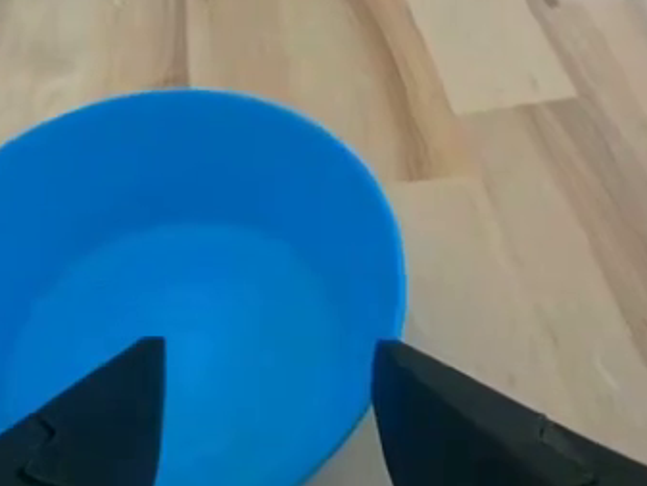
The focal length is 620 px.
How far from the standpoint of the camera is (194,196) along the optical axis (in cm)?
18.1

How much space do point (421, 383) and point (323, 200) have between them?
0.08 meters

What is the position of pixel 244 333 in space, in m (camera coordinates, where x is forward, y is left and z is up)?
(0.169, 0.022, -0.025)

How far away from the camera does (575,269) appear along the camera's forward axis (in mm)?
185

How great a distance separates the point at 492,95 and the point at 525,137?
0.074 feet

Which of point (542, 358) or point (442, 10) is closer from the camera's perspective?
point (542, 358)

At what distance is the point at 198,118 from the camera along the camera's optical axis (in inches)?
6.67

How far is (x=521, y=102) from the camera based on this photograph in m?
0.23

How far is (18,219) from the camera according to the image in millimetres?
165

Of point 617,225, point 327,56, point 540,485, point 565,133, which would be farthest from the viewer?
point 327,56

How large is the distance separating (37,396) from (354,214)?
0.10 meters

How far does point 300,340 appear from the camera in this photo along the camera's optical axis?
0.16 meters

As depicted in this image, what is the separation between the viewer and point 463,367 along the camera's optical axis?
0.17 meters

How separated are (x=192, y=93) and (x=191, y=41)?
11.0 centimetres

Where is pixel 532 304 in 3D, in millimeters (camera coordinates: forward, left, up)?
(179, -55, -17)

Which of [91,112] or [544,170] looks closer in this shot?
[91,112]

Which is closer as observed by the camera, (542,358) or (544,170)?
(542,358)

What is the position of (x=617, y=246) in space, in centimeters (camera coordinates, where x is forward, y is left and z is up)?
(18.9, -8.1, -0.1)

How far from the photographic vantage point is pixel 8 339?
163mm

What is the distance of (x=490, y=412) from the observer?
8.0cm

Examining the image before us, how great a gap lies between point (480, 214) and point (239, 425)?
98 mm

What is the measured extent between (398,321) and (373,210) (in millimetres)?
29

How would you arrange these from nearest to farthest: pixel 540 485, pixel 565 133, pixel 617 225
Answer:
pixel 540 485, pixel 617 225, pixel 565 133
